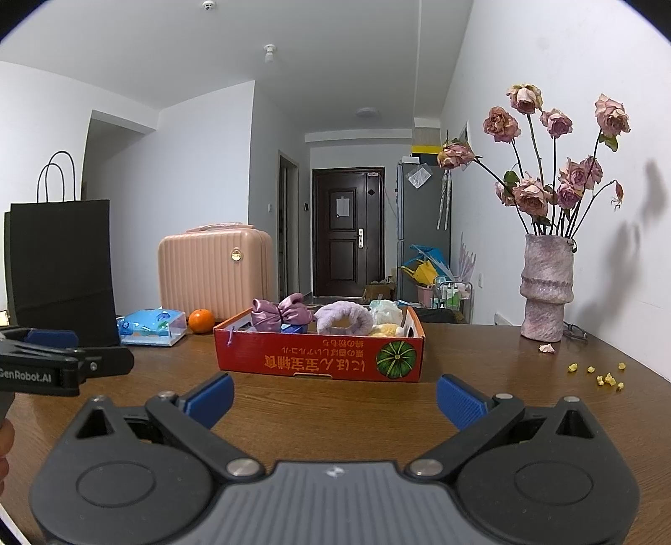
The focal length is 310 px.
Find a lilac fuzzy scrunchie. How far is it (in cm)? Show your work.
Position in the image: (336, 311)
Edge pixels: (314, 317), (372, 319)
Apparent span = sqrt((372 - 314)**2 + (319 - 317)**2) = 58 px
True span ~ 9.6 cm
Depth = focal length * true span / apparent span = 310 * 9.6 / 58 = 51.3 cm
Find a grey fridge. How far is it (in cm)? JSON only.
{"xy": [418, 214], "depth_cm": 306.5}
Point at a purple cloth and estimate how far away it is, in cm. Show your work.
Position in the image: (269, 317)
Edge pixels: (251, 317), (307, 309)
Apparent span = sqrt((307 - 251)**2 + (317 - 309)**2) = 57 px
True span ~ 10.1 cm
Depth = focal length * true span / apparent span = 310 * 10.1 / 57 = 54.9 cm
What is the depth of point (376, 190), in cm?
473.5
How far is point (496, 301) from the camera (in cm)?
156.6
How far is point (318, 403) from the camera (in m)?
0.392
